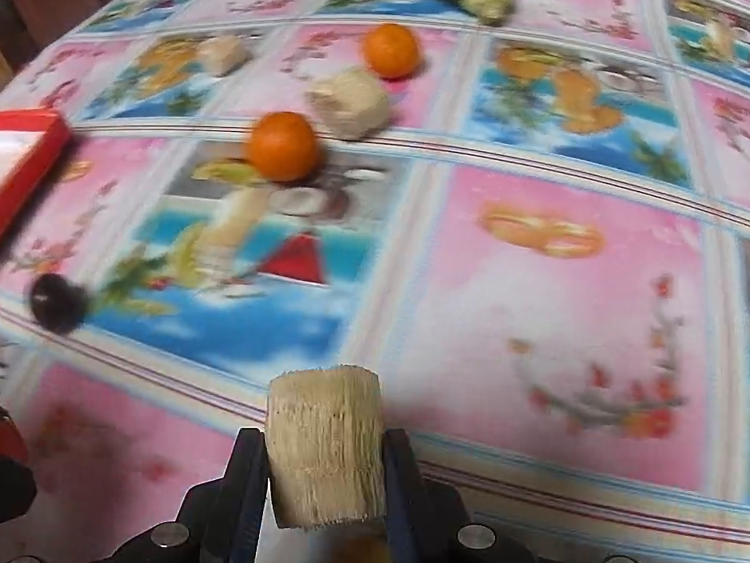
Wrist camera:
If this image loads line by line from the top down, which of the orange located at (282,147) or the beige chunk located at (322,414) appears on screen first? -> the orange
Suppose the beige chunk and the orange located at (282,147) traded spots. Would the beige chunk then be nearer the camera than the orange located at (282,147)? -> no
